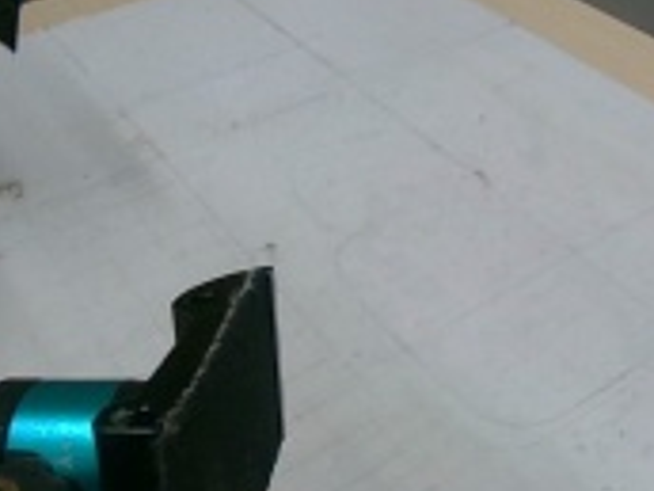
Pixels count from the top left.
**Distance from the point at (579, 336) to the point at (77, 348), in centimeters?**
About 21.8 cm.

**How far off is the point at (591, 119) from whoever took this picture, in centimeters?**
Roughly 46.8 cm.

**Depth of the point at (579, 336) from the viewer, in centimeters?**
I'd estimate 34.4 cm.

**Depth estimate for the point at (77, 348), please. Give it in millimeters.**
374 mm, roughly.

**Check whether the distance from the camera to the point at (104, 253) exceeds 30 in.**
nope

